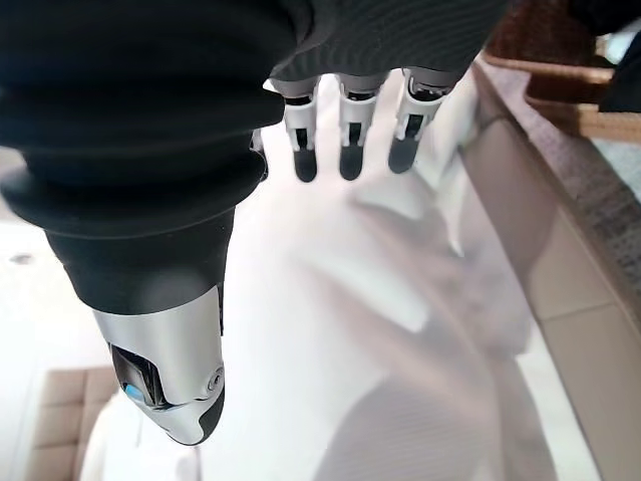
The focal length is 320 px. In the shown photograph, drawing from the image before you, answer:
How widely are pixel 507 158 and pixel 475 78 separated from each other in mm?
140

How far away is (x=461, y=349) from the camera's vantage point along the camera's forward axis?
296 millimetres

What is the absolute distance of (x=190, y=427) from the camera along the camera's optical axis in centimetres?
9.0

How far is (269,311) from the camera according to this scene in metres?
0.325

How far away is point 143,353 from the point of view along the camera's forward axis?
8.0 centimetres

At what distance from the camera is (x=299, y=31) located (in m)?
0.063

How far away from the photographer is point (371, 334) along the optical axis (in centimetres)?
29.0

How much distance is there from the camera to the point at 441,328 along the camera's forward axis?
1.011 ft

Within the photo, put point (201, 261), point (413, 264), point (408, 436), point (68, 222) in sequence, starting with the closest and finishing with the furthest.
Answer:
point (68, 222), point (201, 261), point (408, 436), point (413, 264)

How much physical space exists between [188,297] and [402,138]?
128 mm

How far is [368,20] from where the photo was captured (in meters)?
0.073

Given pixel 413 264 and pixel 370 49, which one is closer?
pixel 370 49

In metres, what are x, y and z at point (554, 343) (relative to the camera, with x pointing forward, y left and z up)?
(0.283, -0.206, -0.092)

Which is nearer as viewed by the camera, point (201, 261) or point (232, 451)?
point (201, 261)

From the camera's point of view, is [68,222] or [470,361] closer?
[68,222]

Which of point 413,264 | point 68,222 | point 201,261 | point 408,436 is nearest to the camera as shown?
point 68,222

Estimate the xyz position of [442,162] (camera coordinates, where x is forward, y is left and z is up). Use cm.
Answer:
(41.2, -15.5, 9.8)

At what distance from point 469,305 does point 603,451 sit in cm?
14.3

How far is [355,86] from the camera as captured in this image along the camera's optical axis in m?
0.128

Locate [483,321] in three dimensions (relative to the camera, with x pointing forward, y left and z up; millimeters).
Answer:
(306, -156, -78)

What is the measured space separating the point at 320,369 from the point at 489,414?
14.8 centimetres

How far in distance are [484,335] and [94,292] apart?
1.045ft

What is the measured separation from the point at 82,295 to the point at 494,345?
321mm
